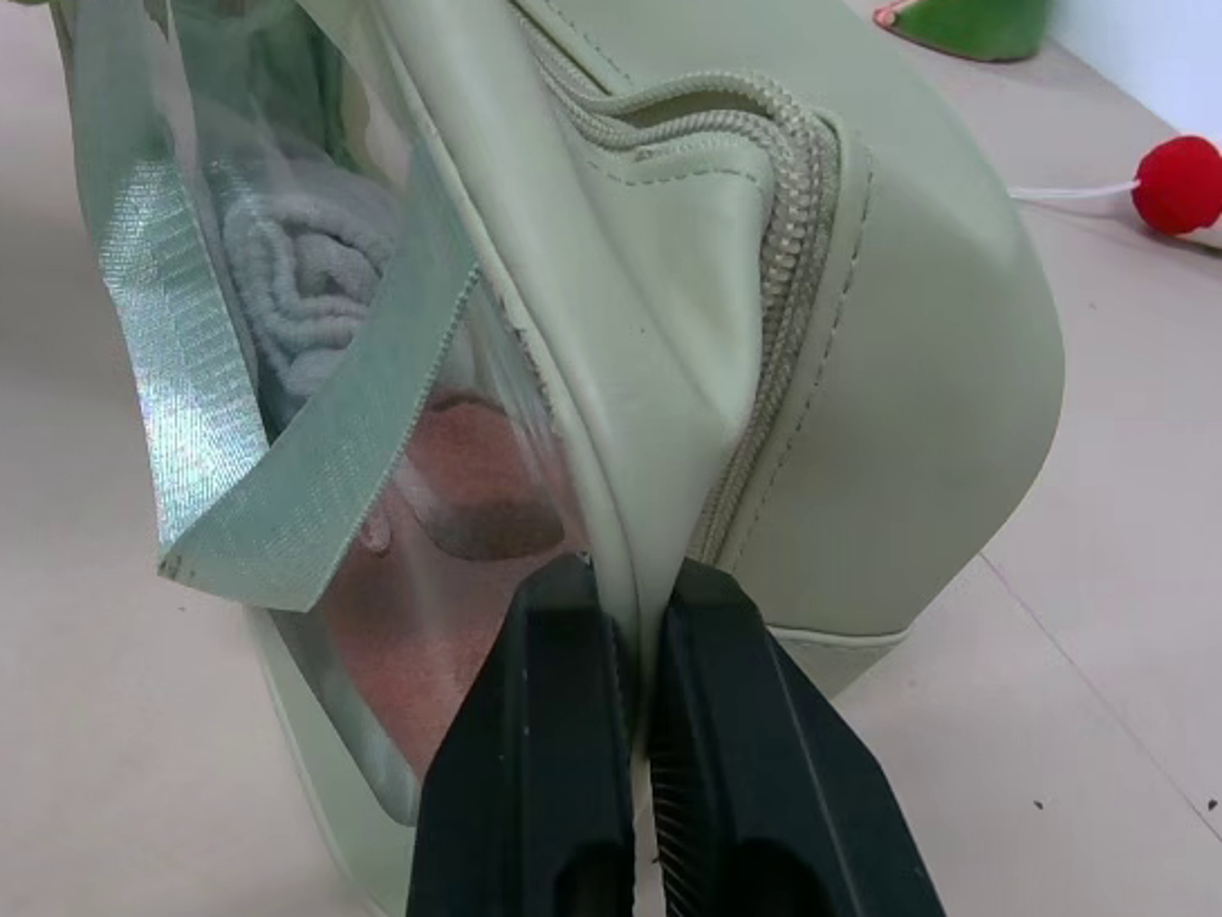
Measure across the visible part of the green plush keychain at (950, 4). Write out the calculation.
Actual size: about 10.1 cm
Endpoints: (895, 4), (1052, 4)
Size in the image = 1052 - 895 = 157 px
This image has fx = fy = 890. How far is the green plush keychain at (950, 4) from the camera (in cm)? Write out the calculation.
Depth = focal length * actual size / size in the image = 890 * 10.1 / 157 = 57.3 cm
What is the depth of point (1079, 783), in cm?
22.6
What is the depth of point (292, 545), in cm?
12.0
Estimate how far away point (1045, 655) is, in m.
0.250
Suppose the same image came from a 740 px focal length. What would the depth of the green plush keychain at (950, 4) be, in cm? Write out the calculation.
Depth = focal length * actual size / size in the image = 740 * 10.1 / 157 = 47.6 cm
